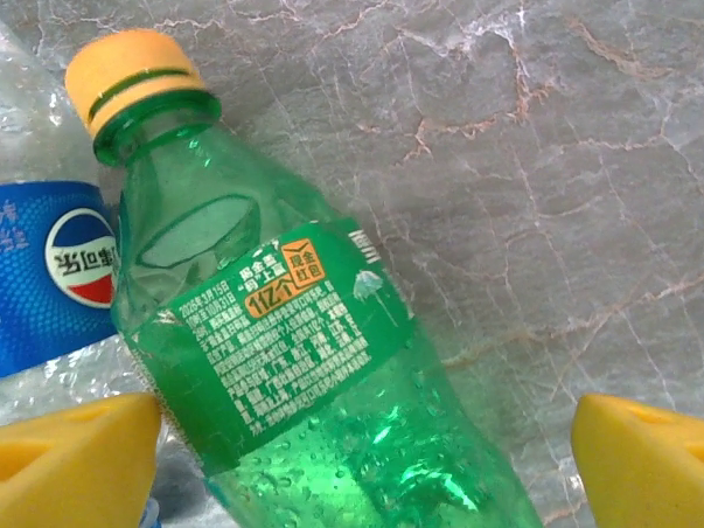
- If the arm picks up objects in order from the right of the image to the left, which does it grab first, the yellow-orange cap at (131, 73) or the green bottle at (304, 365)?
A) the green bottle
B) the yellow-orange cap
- A)
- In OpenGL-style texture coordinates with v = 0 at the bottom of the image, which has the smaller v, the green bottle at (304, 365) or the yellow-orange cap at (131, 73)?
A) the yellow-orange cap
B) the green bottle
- B)
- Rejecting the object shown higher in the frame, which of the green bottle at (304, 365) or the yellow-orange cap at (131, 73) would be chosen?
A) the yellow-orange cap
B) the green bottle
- B)
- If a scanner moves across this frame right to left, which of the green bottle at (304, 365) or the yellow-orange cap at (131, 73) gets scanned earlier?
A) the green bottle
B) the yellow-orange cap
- A)
